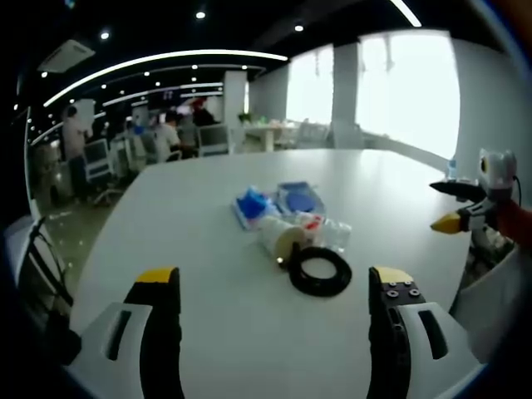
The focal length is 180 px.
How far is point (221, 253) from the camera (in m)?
0.318
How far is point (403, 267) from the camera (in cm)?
26.8
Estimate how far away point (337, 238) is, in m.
0.317
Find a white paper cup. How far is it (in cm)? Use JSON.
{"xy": [278, 234], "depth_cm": 28.4}
